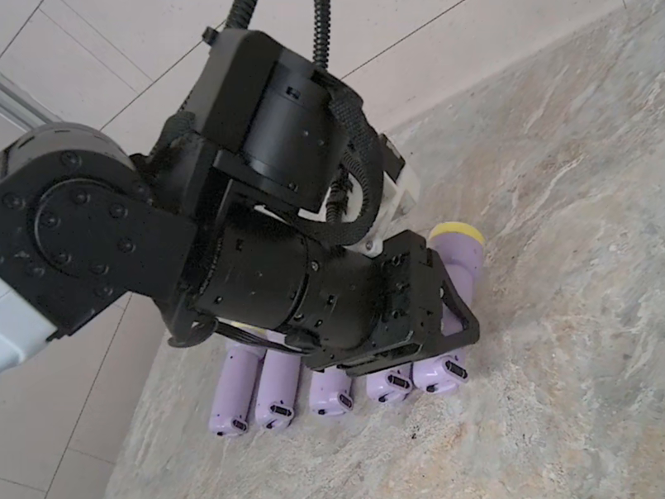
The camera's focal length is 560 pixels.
Q: Which has the lower depth value, the spot at pixel (450, 171) or the spot at pixel (216, 216)?
A: the spot at pixel (216, 216)
Q: the camera and the spot at pixel (395, 297) more than 20 cm apart?
A: yes
Q: Is the spot at pixel (2, 480) more distant from the camera than 100 cm?
A: no
Q: Tell me the distance from the viewpoint to the spot at pixel (0, 19).
A: around 78.1 cm
Q: Distance of the spot at pixel (163, 7) from camera < 100 cm?
A: yes
